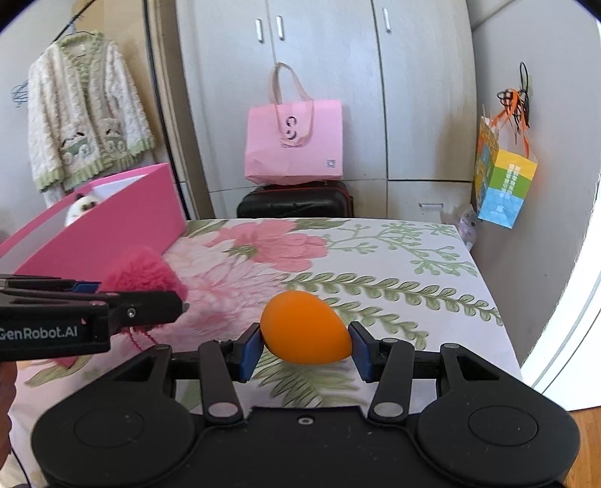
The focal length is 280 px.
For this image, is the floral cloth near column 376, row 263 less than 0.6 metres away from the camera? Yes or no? Yes.
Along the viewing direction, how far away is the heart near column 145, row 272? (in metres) 0.15 metres.
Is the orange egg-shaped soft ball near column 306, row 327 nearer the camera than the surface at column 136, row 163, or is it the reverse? The orange egg-shaped soft ball near column 306, row 327.
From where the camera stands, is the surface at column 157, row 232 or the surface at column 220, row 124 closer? The surface at column 157, row 232.
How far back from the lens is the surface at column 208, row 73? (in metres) 0.79 metres.
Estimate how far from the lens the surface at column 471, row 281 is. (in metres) 0.25 metres.
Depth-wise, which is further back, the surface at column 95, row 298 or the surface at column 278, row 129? The surface at column 278, row 129.
